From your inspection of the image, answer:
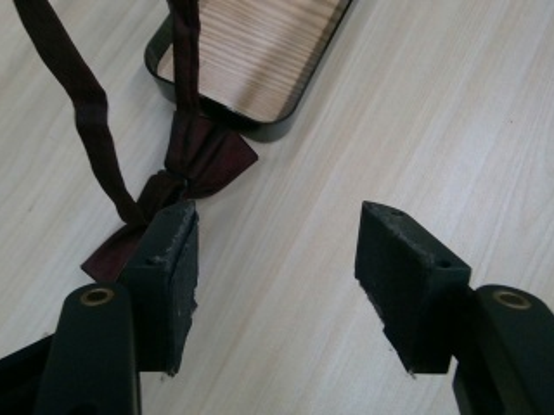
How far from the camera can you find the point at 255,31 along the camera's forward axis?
250 mm

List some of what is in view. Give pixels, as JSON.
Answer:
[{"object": "bow tie", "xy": [198, 159]}]

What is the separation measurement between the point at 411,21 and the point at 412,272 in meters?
0.245

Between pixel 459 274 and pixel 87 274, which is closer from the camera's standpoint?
pixel 459 274

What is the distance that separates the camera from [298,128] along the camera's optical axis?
0.806ft

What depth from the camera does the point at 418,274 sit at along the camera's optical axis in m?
0.077

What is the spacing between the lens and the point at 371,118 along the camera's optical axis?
0.820 feet

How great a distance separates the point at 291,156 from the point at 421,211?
0.087m

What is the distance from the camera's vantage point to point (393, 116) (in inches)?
9.89

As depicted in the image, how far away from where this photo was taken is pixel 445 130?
0.824ft

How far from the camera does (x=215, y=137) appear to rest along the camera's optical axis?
23.1cm

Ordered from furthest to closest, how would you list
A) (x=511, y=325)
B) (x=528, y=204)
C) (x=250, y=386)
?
(x=528, y=204)
(x=250, y=386)
(x=511, y=325)

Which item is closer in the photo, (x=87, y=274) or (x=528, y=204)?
(x=87, y=274)

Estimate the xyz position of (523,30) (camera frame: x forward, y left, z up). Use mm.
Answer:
(270, -168, 121)

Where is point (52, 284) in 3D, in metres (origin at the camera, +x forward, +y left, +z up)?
(0.216, 0.136, -0.047)

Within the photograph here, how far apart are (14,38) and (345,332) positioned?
296 mm

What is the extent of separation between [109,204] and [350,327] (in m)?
0.164

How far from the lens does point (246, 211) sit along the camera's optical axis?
232 millimetres
